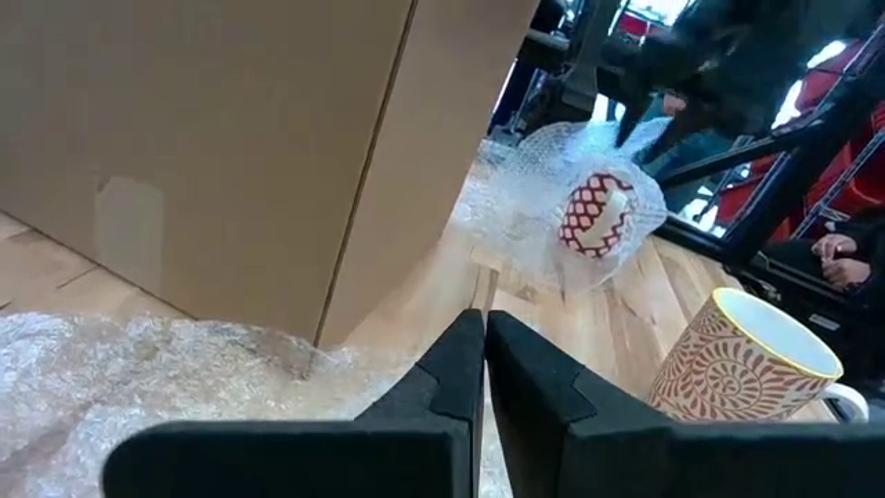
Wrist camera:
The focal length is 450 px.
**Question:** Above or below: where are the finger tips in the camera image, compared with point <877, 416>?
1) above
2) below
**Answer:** 1

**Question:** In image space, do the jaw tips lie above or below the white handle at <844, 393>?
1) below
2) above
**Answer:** 2

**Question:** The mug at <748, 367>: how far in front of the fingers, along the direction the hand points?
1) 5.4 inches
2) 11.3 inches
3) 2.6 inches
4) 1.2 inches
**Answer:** 1

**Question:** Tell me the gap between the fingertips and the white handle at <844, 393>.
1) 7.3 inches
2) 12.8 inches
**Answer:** 2

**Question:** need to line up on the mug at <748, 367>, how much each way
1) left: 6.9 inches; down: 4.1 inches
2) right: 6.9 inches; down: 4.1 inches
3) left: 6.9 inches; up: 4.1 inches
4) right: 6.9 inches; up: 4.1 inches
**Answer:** 2

